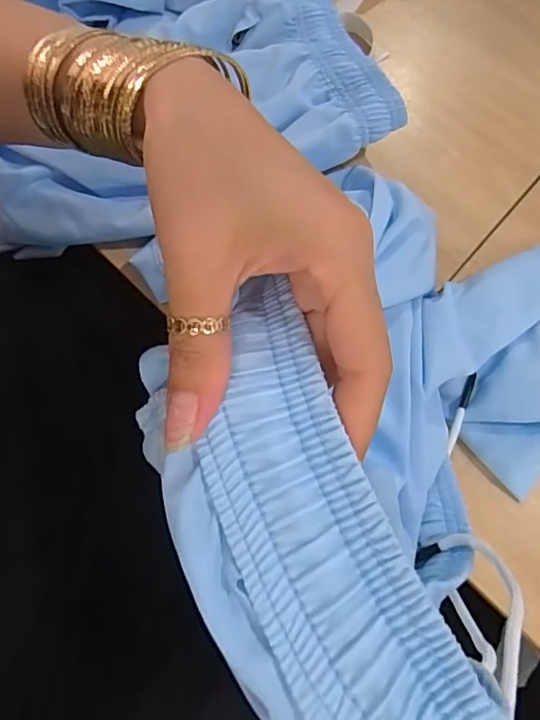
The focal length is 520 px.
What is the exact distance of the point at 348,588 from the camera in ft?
0.506

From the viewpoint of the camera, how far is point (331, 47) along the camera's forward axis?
371mm

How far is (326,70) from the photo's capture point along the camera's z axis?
363mm

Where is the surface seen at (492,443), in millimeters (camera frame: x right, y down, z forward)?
(143, 52, 331)

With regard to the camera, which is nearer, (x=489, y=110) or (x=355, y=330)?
(x=355, y=330)

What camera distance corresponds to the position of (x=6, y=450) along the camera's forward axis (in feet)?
1.250

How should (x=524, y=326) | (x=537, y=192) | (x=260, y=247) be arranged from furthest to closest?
1. (x=537, y=192)
2. (x=524, y=326)
3. (x=260, y=247)

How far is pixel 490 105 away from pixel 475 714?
422mm

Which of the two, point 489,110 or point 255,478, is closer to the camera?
point 255,478

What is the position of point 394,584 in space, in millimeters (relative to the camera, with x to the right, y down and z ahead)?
(34, 58, 150)

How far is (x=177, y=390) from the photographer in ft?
0.538

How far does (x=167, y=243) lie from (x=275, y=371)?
0.168 ft

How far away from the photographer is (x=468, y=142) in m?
0.396

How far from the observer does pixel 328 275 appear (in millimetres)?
149

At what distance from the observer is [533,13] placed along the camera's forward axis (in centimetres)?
41.1

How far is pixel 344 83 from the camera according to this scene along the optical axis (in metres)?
0.358

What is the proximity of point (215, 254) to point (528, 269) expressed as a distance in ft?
0.904

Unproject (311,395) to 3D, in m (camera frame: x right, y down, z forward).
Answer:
(0.013, 0.010, 0.163)

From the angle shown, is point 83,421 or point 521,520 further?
point 83,421

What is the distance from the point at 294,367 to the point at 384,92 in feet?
0.902

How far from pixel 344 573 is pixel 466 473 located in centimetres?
21.7

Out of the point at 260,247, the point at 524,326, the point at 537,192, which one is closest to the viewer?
the point at 260,247

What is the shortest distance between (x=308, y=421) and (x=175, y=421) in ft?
0.128
